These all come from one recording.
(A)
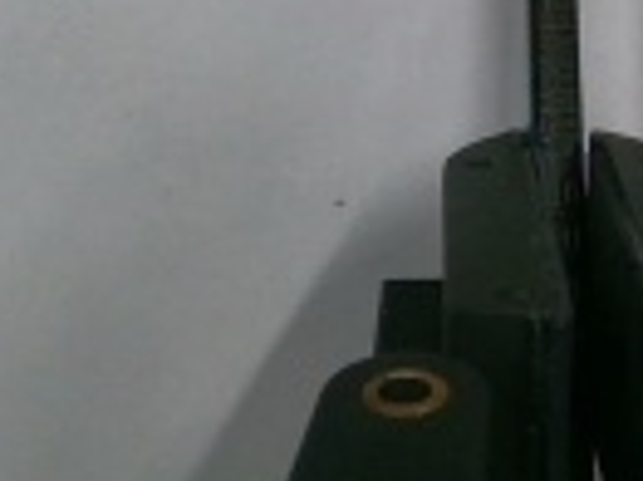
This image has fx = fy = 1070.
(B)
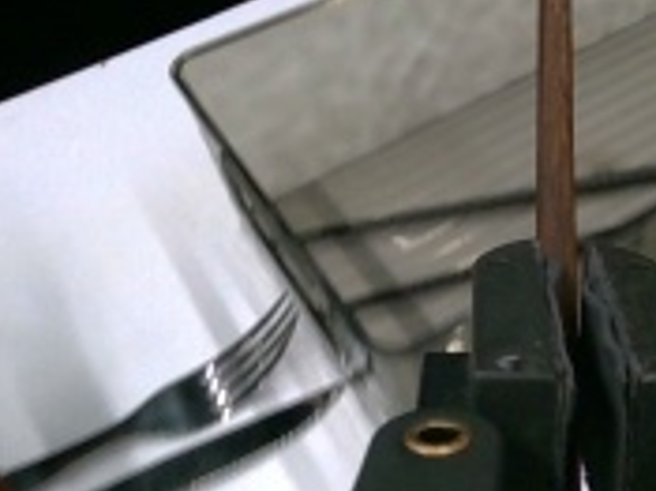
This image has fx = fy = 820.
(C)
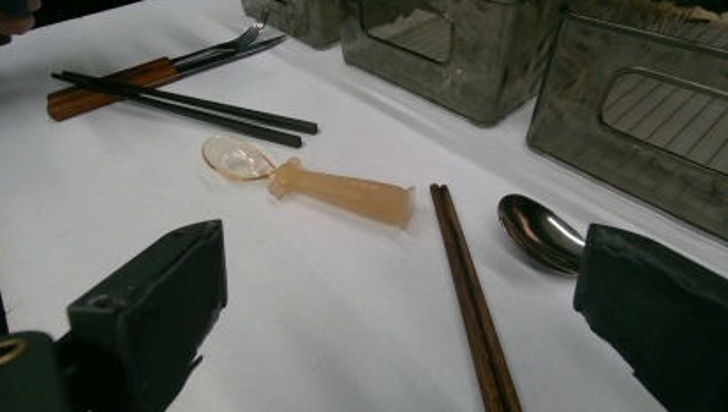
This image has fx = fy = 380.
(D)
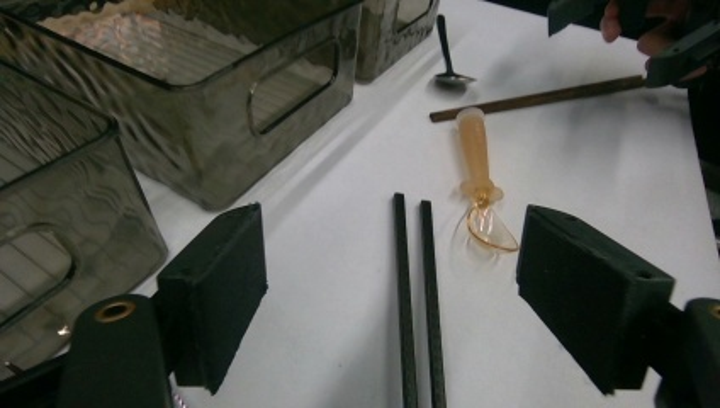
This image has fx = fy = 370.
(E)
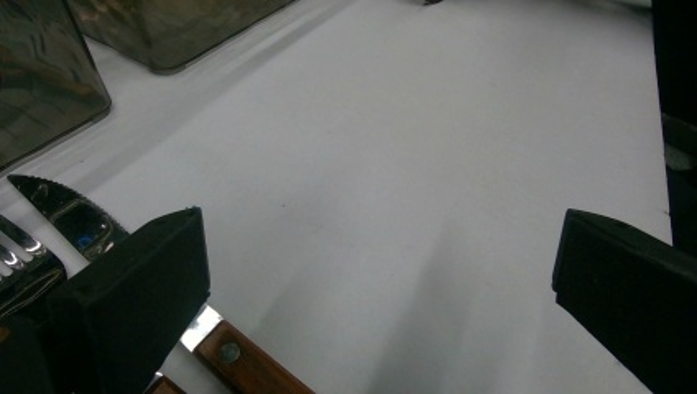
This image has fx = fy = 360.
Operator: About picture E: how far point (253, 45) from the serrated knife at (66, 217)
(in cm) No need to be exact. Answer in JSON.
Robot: {"estimate_cm": 14}
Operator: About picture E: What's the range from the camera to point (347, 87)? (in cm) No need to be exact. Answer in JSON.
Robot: {"estimate_cm": 21}
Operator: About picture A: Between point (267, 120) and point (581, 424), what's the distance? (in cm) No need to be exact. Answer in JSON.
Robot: {"estimate_cm": 5}
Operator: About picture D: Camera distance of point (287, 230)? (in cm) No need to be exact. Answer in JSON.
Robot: {"estimate_cm": 20}
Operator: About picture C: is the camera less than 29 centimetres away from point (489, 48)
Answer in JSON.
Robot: {"estimate": true}
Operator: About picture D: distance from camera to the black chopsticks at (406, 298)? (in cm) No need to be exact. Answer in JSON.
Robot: {"estimate_cm": 18}
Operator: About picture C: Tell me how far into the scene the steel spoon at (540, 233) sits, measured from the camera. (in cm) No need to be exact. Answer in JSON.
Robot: {"estimate_cm": 17}
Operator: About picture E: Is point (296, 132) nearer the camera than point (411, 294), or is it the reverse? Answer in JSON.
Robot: {"estimate": "point (411, 294)"}
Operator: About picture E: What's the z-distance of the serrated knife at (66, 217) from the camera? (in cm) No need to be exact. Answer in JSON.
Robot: {"estimate_cm": 13}
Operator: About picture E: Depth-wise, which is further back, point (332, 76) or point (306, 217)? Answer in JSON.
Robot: {"estimate": "point (332, 76)"}
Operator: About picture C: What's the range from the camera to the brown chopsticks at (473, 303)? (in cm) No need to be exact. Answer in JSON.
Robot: {"estimate_cm": 16}
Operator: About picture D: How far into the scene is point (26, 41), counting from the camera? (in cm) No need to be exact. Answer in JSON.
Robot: {"estimate_cm": 18}
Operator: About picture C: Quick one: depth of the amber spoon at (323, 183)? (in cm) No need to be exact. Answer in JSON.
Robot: {"estimate_cm": 21}
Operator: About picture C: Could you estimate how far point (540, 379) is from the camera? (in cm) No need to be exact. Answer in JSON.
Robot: {"estimate_cm": 14}
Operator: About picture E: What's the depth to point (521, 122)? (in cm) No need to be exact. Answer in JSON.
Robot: {"estimate_cm": 21}
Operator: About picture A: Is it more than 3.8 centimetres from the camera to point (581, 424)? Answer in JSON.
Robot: {"estimate": true}
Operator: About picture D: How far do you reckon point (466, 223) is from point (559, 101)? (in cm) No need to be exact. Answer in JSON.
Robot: {"estimate_cm": 19}
